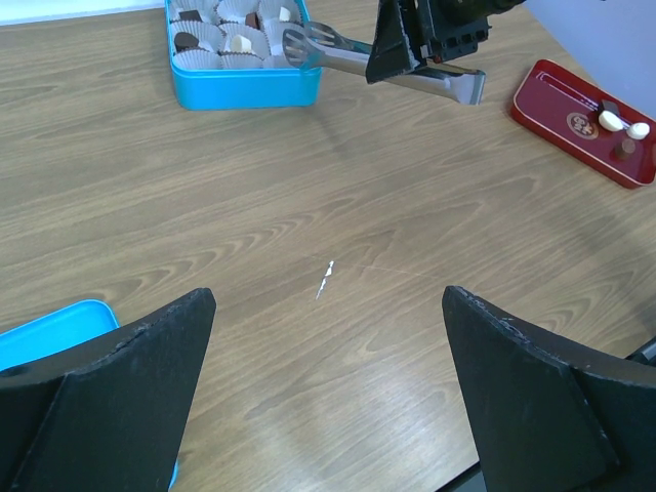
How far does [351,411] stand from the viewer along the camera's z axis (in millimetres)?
385

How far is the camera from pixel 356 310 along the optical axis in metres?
0.432

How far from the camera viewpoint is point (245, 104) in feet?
1.696

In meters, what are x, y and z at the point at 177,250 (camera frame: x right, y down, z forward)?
(-0.162, 0.002, 0.422)

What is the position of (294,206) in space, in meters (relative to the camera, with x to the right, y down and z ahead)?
(-0.043, -0.050, 0.473)

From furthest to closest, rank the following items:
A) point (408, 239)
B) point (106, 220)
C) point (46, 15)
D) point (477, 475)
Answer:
point (46, 15) > point (408, 239) > point (106, 220) > point (477, 475)

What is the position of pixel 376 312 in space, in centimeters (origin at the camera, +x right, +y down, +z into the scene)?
(4.9, 6.8, 43.5)

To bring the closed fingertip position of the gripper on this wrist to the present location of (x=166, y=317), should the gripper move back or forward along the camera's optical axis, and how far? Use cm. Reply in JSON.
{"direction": "back", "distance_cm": 4.0}

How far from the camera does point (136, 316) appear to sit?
0.385 metres

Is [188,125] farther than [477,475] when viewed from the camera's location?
Yes

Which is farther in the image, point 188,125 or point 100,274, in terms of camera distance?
point 188,125

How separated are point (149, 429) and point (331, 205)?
402 mm

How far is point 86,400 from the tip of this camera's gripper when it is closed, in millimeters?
89

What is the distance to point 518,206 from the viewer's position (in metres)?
0.543

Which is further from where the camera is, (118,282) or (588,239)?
(588,239)

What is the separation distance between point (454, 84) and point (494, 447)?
313 mm

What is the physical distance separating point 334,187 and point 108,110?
0.290 m

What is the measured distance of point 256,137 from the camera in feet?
1.663

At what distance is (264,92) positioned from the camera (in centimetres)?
50.7

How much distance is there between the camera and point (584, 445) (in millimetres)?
68

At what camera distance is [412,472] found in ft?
1.221

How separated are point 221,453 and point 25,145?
394 millimetres

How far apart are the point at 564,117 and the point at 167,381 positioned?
72.8cm

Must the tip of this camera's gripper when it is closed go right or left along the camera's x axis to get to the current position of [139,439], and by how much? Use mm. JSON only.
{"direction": "left", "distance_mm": 43}

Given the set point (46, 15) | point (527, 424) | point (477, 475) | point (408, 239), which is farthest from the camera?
point (46, 15)

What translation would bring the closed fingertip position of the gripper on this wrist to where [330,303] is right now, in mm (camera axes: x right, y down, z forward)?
(1, 41, 280)

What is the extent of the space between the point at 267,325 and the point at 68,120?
338mm
